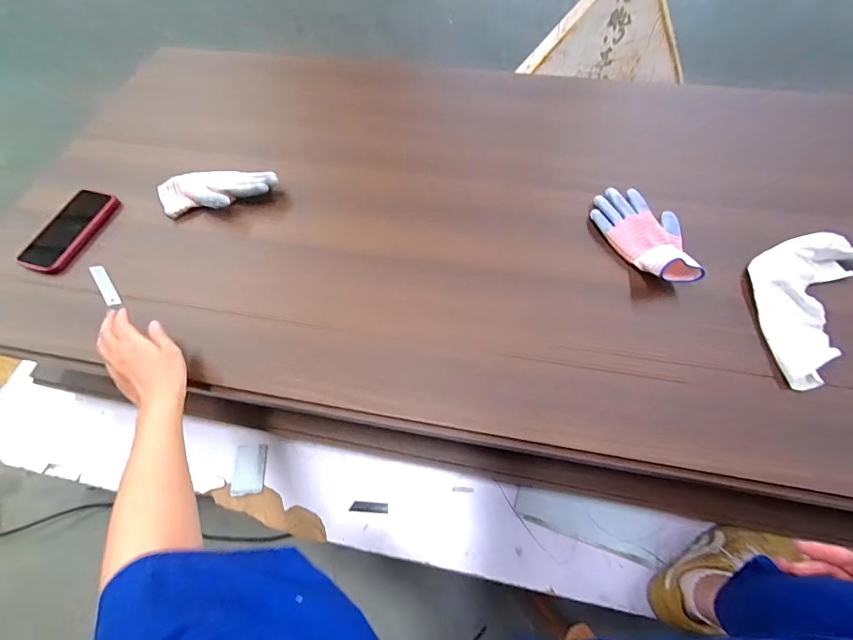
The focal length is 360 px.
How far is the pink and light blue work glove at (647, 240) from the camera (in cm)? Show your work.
Edges: (592, 202), (705, 273)
True span ≈ 20.1 cm
Span in pixels = √((705 - 592)² + (273 - 202)²) = 133 px
Depth = focal length · true span / span in pixels = 360 · 20.1 / 133 = 54.4 cm
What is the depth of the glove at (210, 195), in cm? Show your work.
Edges: (159, 200), (276, 174)
True span ≈ 20.5 cm
Span in pixels = √((276 - 159)² + (200 - 174)²) = 120 px
Depth = focal length · true span / span in pixels = 360 · 20.5 / 120 = 61.5 cm
